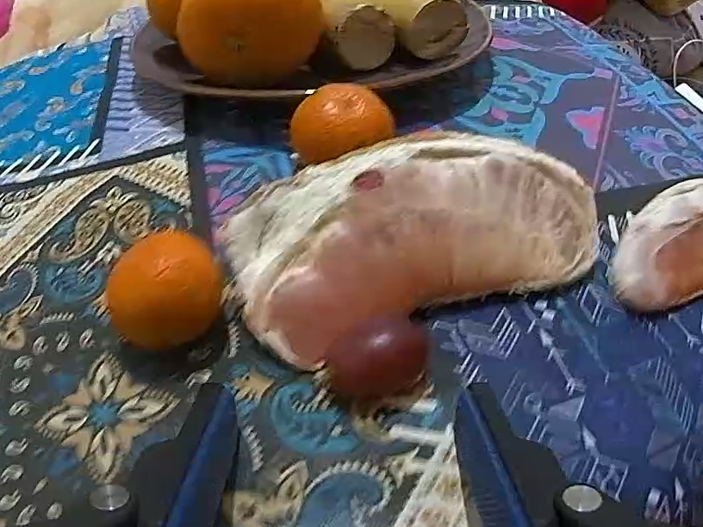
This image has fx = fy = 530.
- Between the brown plate located at x=157, y=58 and the small dark red fruit located at x=382, y=357, what's the distance? I need it in centimeters. A rough figure will do.
- Approx. 21 centimetres.
- How do the brown plate and the small dark red fruit compare, which is closer to the camera?
- The small dark red fruit.
